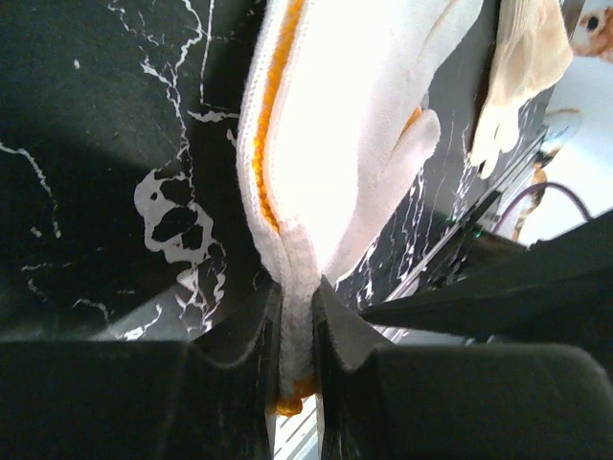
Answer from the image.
From this vantage point, how far off is the spot at (432,211)? Roughly is fine. About 33 cm from the camera.
Who is nearer to the camera, the spot at (31,298) or the spot at (190,186)? Closer: the spot at (31,298)
Is the gap between the camera and the spot at (268,255) smaller than 6 cm? Return a boolean. false
The spot at (473,276) vs the spot at (526,81): is the first one nearer the camera? Return a boolean. true
